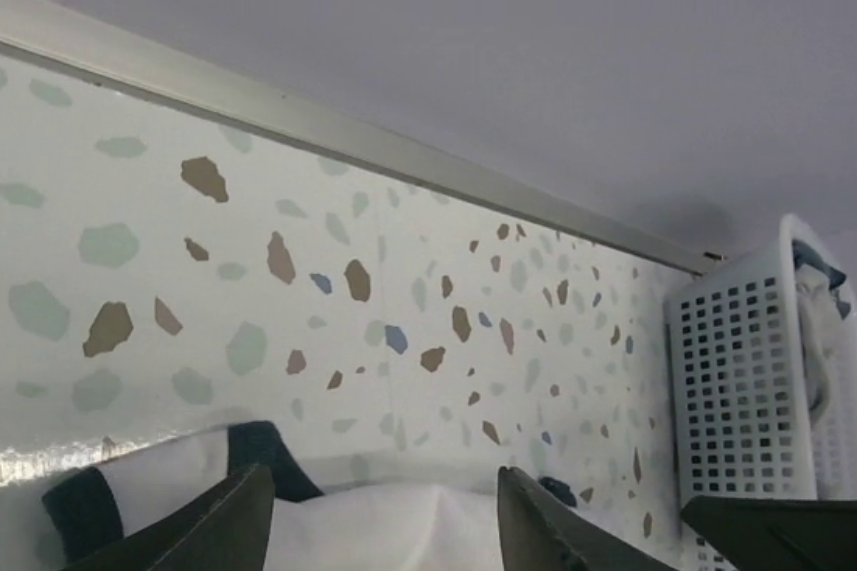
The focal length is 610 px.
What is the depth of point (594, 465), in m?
0.40
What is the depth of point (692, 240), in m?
0.58
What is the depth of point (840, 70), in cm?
29.9
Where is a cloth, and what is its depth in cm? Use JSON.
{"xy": [114, 498], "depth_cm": 17.6}
